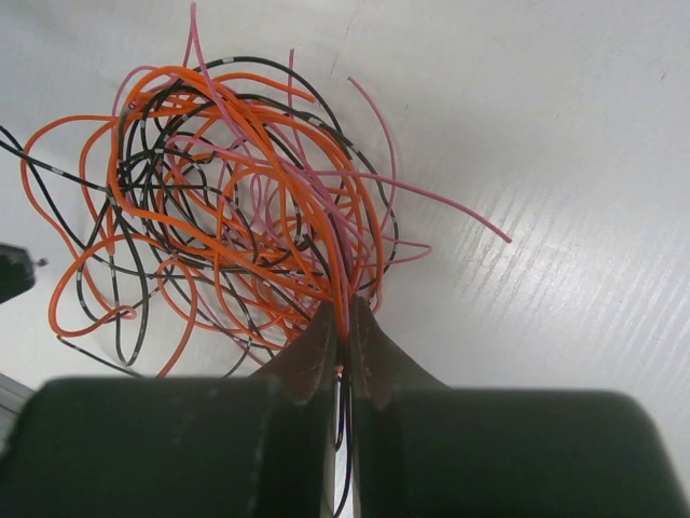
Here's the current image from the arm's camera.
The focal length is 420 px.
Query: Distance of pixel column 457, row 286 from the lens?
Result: about 17 cm
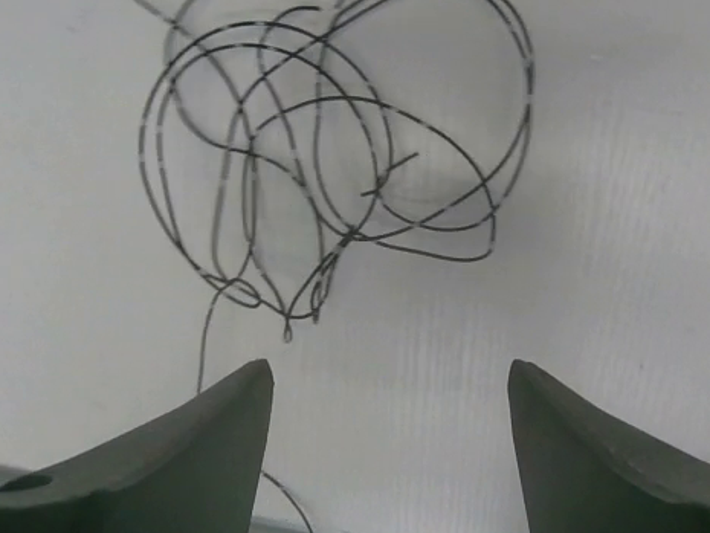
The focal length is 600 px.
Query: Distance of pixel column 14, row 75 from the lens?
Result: about 30 cm
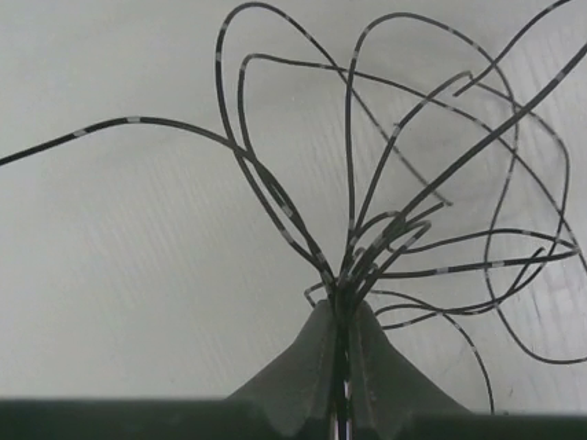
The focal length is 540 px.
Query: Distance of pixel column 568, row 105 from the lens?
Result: about 24 cm
